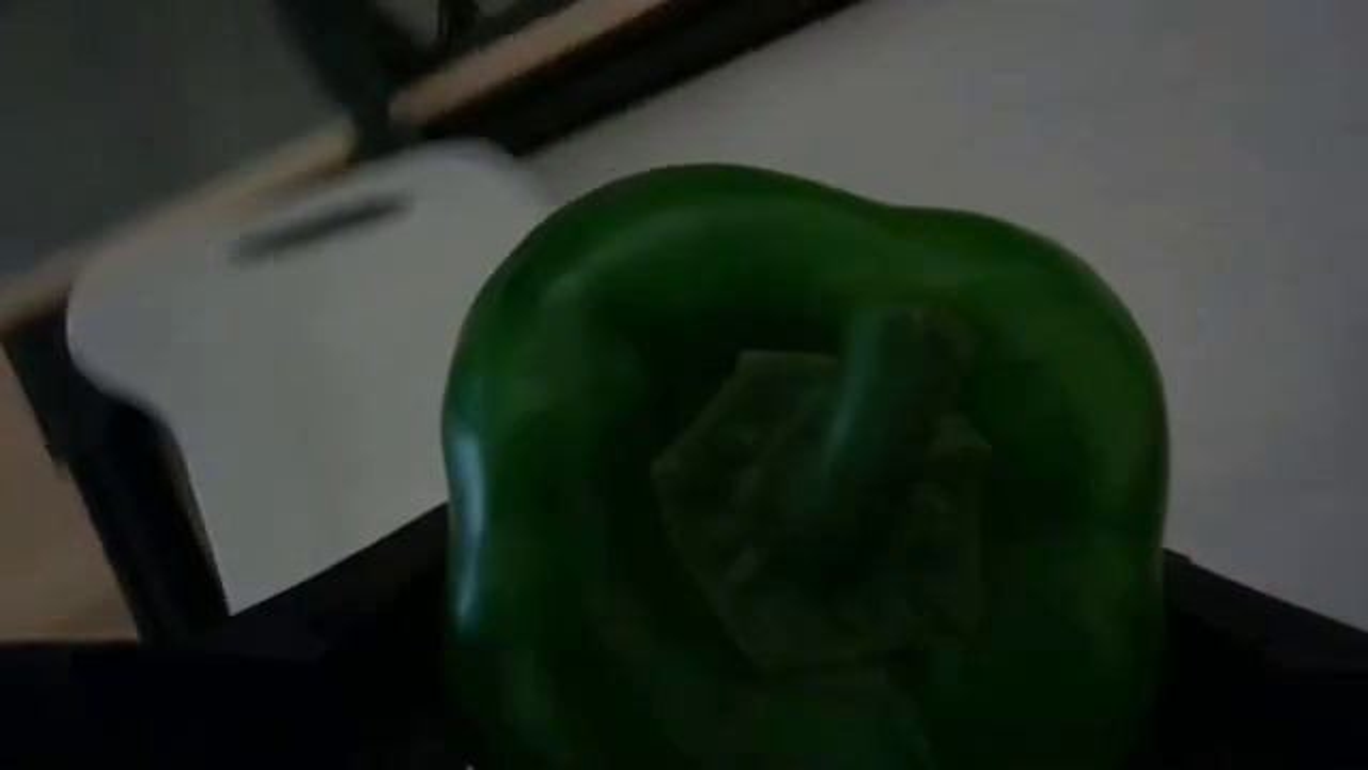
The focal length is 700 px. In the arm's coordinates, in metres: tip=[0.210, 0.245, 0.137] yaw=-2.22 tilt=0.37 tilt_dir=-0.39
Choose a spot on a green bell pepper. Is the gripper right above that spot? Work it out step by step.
Green bell pepper: at (802, 493)
Going straight down, the gripper lands at: (753, 513)
Error right in the picture ≈ 0.005 m
Error up in the picture ≈ 0.010 m
Picture right, in the arm's axes = (cos(yaw), sin(yaw)) = (cos(-2.22), sin(-2.22)) = (-0.605, -0.797)
Picture up, in the arm's axes = (-sin(yaw), cos(yaw)) = (0.797, -0.605)
Move = error right × picture right + error up × picture up = 0.005 × (-0.605, -0.797) + 0.010 × (0.797, -0.605) = (0.005, -0.010) m
Target = tip + move = (0.210, 0.245) + (0.005, -0.010) = (0.215, 0.235) m
Length of the move = √(0.005² + (-0.010)²) = 0.011 m
Lined up (within 0.02 m)? 0.011 < 0.02, so yes
